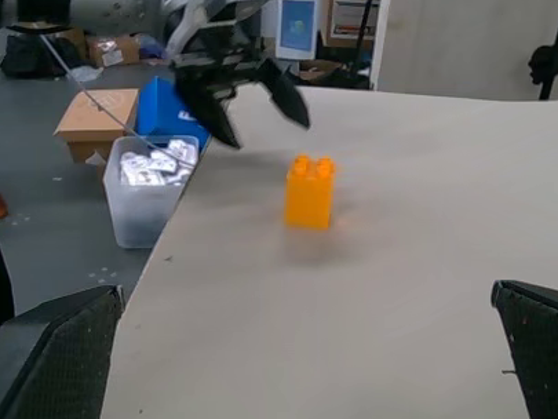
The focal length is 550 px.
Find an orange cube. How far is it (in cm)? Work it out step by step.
Location: (312, 178)
Endpoints: (306, 226), (312, 160)
Apparent span = √((312 - 306)² + (226 - 160)²) = 66 px
Real span ≈ 4.4 cm
Distance = focal length · real span / apparent span = 550 · 4.4 / 66 = 36.7 cm
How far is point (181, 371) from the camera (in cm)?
25.8
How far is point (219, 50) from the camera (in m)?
0.407
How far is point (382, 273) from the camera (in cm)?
33.2
